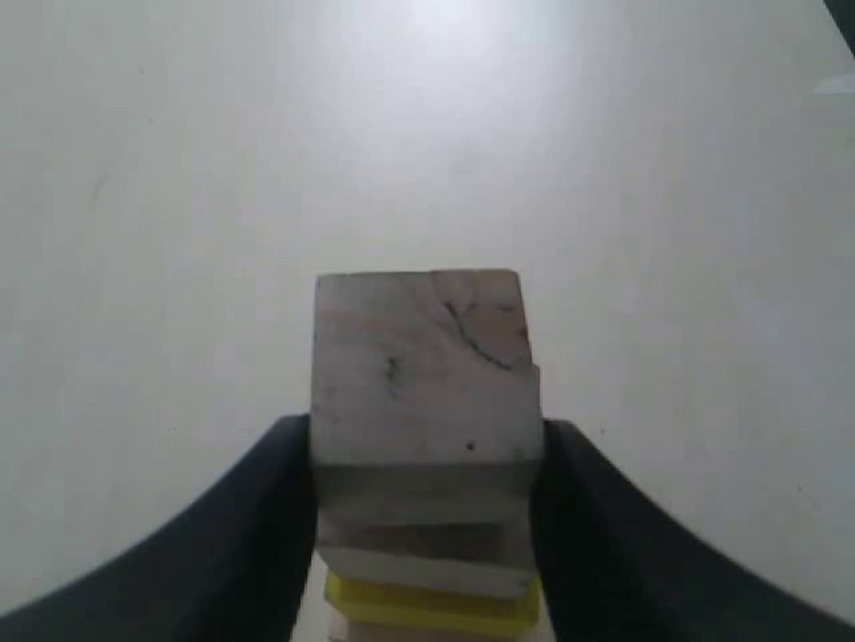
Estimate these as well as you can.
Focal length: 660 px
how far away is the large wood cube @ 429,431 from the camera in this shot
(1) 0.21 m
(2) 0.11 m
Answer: 2
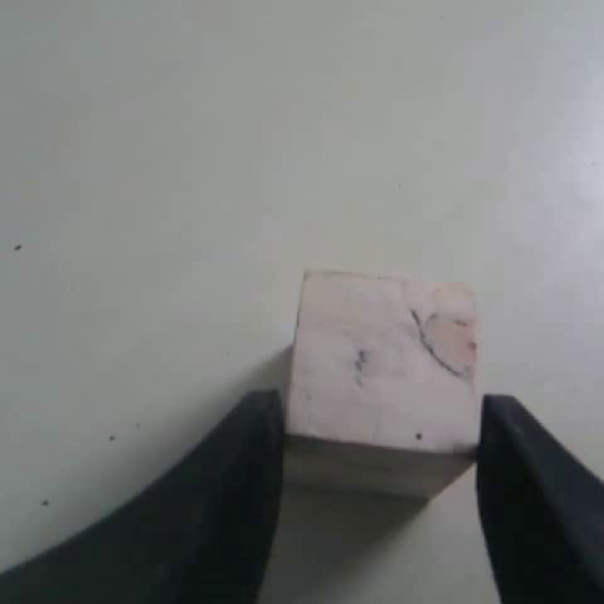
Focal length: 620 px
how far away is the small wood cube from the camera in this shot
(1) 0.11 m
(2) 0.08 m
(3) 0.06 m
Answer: 1
